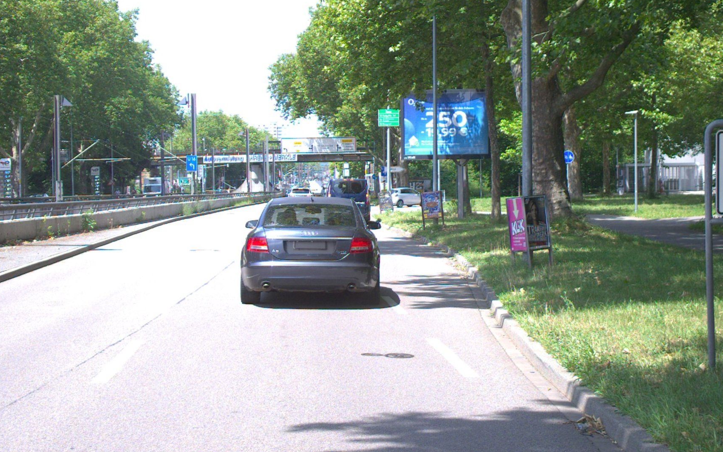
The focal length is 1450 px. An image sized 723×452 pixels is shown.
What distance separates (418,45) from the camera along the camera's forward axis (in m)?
49.9

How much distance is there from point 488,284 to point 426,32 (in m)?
27.1

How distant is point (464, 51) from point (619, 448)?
47.9m

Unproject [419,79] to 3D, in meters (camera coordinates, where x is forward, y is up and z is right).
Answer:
(51.76, 5.18, 2.08)

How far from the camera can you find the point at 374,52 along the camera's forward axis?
2011 inches

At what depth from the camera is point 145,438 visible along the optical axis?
9.09m

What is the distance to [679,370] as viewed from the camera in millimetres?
10915

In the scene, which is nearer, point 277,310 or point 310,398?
point 310,398

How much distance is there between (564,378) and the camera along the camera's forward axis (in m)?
11.5

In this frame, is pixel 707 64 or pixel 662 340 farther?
pixel 707 64

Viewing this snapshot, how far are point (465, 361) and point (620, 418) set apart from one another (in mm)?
3940

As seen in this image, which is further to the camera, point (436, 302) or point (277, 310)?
point (436, 302)

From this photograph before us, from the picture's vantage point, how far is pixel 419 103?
59.4 metres

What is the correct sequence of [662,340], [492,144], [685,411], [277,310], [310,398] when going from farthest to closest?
[492,144], [277,310], [662,340], [310,398], [685,411]

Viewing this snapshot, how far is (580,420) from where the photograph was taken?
9.99 m

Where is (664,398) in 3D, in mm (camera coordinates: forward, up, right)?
(9724, -1146, 2027)

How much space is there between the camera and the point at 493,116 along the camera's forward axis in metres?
58.7

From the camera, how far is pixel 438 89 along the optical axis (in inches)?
2152

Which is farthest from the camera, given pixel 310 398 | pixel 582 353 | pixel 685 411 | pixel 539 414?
pixel 582 353

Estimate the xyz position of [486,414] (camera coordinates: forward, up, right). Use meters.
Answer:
(10.26, -1.32, 0.88)

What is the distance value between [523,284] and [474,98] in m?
38.2

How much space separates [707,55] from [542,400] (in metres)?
56.2

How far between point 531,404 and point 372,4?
132 ft
